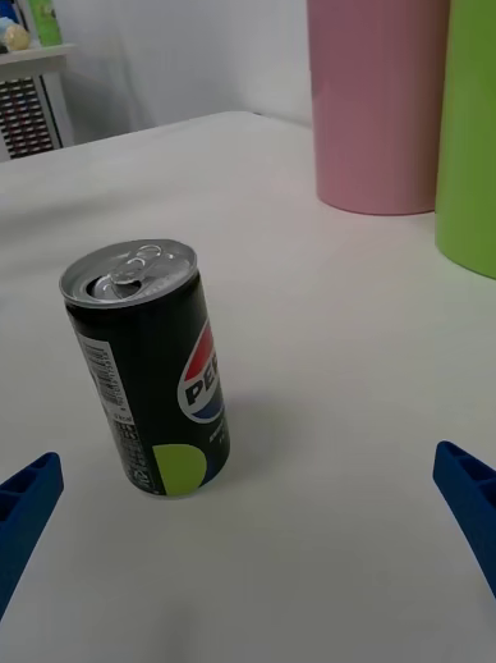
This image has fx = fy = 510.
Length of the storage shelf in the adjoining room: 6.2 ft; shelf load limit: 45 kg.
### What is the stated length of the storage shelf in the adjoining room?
6.2 ft

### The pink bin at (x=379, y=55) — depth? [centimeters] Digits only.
38.1

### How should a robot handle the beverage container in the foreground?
Grip its sides gently and keep it upright.

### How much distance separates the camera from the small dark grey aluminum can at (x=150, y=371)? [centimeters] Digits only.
18.6

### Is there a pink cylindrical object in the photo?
Yes, there is.

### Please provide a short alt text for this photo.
A black Pepsi can stands on a white surface between two blue gripper fingers, with pink and green cylindrical containers behind it.

